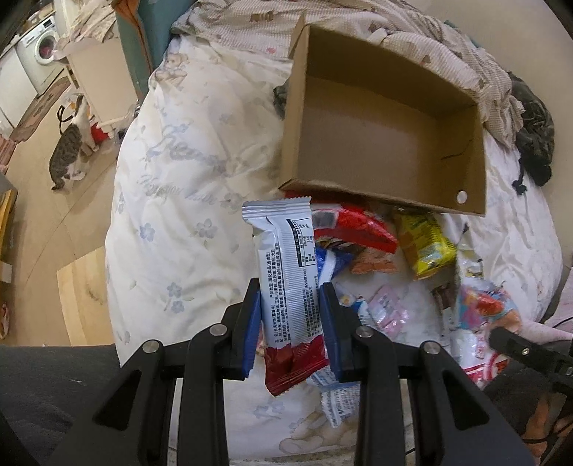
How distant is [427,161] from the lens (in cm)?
31.0

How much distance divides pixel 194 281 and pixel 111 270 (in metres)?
0.11

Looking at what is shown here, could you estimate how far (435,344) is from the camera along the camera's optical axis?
2.47 inches

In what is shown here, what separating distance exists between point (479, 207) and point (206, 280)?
372 mm

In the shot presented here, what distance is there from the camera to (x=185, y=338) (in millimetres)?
197

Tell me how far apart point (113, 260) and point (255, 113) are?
11.37 inches

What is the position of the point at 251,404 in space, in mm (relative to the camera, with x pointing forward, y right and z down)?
(181, -36, 173)

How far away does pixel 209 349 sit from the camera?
6.4cm

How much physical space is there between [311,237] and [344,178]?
0.19 meters

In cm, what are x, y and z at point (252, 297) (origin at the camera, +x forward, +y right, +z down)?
(10.1, -1.5, 3.0)

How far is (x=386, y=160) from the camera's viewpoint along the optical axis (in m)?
0.29

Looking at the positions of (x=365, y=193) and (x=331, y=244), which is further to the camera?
(x=331, y=244)

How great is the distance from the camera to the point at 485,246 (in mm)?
300

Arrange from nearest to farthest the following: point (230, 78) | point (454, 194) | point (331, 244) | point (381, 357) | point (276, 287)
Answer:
point (381, 357) < point (276, 287) < point (331, 244) < point (454, 194) < point (230, 78)

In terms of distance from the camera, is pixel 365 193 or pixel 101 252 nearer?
pixel 365 193

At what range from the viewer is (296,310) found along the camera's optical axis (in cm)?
11.0

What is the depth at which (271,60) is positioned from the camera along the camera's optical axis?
0.38 m

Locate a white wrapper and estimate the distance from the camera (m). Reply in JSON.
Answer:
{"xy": [289, 282], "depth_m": 0.111}
